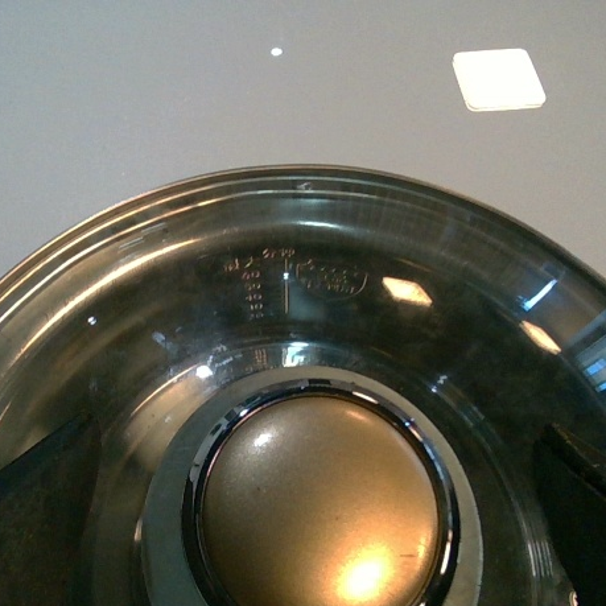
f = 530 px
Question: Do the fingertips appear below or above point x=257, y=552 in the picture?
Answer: Above.

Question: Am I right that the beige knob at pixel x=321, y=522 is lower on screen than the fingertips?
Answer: Yes.

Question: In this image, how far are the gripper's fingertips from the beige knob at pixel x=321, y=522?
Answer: About 1.9cm.

